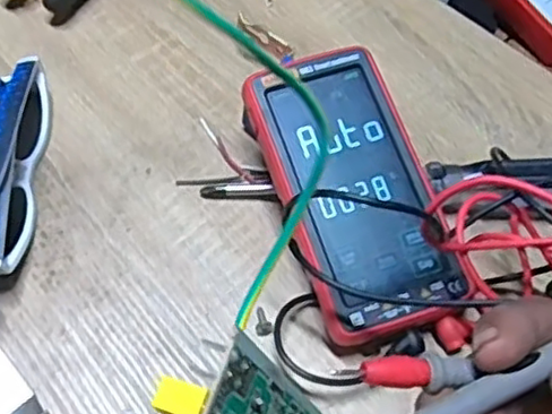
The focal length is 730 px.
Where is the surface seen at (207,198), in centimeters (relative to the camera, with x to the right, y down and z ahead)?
(-4.0, -0.5, 41.4)

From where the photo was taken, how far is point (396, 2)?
0.504m

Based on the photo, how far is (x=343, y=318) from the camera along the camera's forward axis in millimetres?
356

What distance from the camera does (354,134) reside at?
0.386m

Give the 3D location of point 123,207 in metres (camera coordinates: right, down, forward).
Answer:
(-0.087, 0.000, 0.410)

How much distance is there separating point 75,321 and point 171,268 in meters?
0.057

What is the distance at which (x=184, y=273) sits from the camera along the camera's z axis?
39.0 centimetres

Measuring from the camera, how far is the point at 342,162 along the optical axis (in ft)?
1.258

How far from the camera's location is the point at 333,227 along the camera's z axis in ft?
1.214

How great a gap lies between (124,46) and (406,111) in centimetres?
18.8

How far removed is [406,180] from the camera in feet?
1.248

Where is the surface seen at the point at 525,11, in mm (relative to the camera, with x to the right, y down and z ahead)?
(304, -241, 909)

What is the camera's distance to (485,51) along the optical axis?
1.590 feet

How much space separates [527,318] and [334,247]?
123 millimetres

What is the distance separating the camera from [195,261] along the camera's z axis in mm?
394
